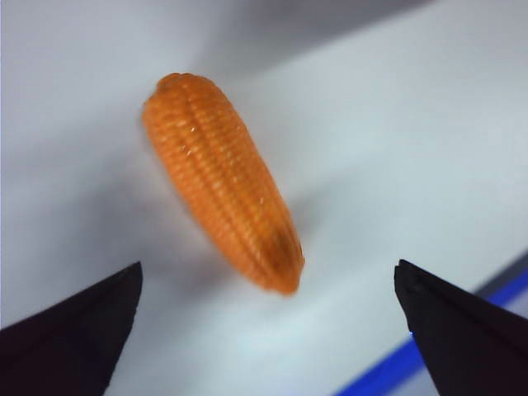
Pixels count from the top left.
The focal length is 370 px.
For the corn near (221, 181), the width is 4.8 cm.
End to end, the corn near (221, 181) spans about 13.5 cm.
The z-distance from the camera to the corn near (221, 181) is 18.7 cm.
